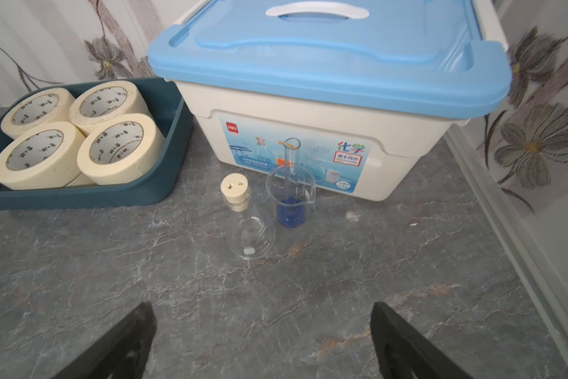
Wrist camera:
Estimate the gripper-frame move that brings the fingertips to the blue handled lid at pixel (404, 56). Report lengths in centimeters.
11.8 to the right, 9.9 up, 14.8 forward

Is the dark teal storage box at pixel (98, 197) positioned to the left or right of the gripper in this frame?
left

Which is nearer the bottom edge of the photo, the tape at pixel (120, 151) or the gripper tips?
the gripper tips

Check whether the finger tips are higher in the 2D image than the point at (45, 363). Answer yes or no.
yes

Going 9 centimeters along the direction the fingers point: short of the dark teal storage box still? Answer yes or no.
yes

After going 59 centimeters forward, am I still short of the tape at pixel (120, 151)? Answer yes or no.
no

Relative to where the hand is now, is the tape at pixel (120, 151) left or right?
left

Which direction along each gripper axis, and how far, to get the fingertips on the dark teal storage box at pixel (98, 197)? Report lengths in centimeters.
23.5 to the left, 6.2 down, 21.4 forward

